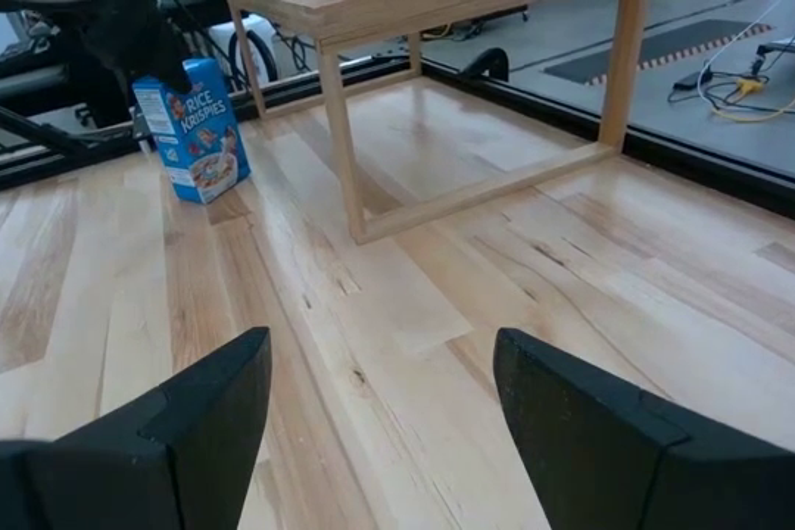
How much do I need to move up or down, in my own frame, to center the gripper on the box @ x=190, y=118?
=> Just 3.2cm up.
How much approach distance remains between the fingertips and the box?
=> The box is 37.6cm ahead.
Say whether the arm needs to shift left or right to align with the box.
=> Left, I think.
